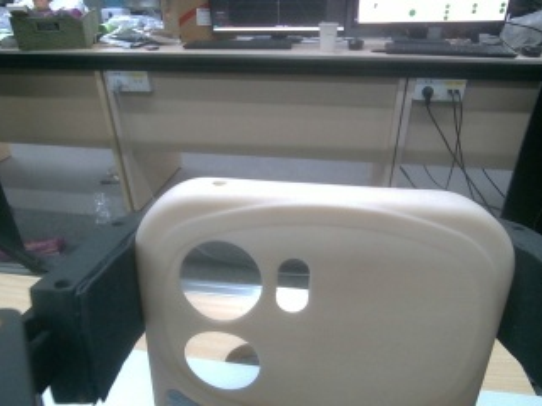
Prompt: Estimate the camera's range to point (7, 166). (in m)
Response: 2.35 metres.

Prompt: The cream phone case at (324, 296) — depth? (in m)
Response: 0.08 metres.

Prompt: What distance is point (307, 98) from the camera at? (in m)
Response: 1.43 metres.

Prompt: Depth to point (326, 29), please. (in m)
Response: 1.40 metres.

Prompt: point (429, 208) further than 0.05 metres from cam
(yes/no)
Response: Yes.

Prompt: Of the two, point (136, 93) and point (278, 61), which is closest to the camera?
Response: Point (278, 61).

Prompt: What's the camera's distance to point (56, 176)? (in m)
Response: 2.20 metres.

